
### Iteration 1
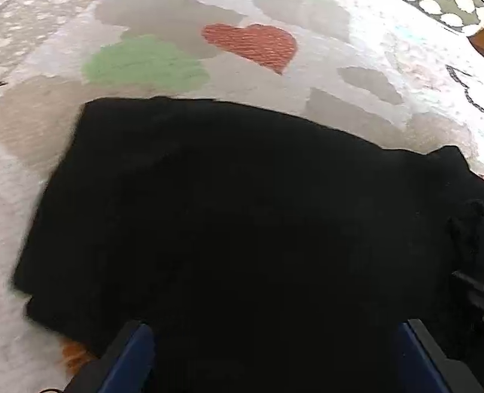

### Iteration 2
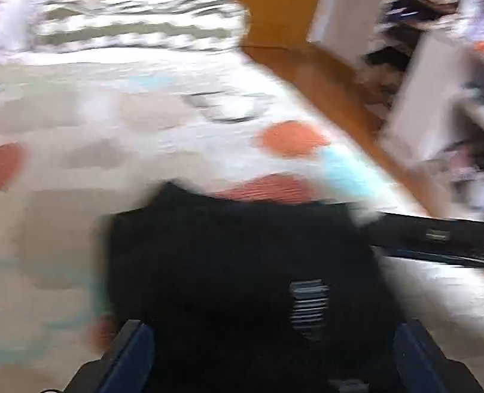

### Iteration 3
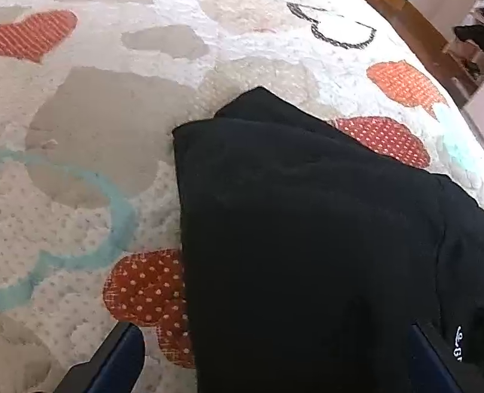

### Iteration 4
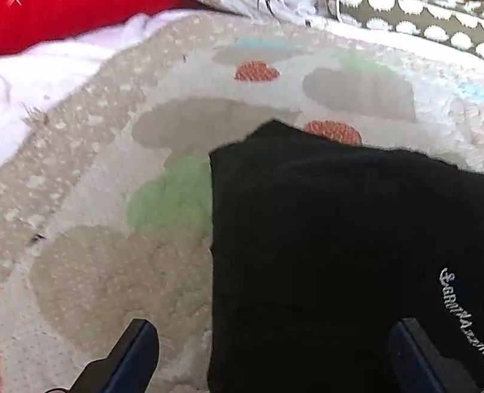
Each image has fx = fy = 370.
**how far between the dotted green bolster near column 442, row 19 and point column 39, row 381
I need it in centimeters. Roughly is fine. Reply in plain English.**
distance from the dotted green bolster near column 442, row 19 to point column 39, row 381 is roughly 68 centimetres

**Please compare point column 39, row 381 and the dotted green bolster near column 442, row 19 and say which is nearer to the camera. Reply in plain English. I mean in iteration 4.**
Of point column 39, row 381 and the dotted green bolster near column 442, row 19, nearest the camera position is point column 39, row 381.

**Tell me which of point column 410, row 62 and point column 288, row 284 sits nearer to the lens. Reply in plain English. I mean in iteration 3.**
Between point column 410, row 62 and point column 288, row 284, the one more in the foreground is point column 288, row 284.

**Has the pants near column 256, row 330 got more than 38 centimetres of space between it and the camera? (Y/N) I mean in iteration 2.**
N

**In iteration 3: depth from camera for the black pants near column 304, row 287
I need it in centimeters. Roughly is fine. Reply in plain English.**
The camera's distance to the black pants near column 304, row 287 comes out to 12 centimetres.

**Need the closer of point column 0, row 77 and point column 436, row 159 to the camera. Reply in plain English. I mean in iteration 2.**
When point column 0, row 77 and point column 436, row 159 are compared by distance to the camera, the closer is point column 0, row 77.

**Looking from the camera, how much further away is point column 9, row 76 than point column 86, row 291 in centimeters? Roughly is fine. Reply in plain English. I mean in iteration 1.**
Relative to the camera, point column 9, row 76 is deeper than point column 86, row 291 by 10 centimetres.

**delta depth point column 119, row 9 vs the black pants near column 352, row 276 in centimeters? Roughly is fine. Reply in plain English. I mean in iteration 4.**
Relative to the camera, point column 119, row 9 is deeper than the black pants near column 352, row 276 by 38 centimetres.

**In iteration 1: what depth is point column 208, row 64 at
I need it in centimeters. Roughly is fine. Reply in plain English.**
The z-distance from the camera to point column 208, row 64 is 29 centimetres.

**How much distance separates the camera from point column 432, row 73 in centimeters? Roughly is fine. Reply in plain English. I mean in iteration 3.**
Measured from the camera, point column 432, row 73 is 184 centimetres away.

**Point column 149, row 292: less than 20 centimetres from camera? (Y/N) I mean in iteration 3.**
Y

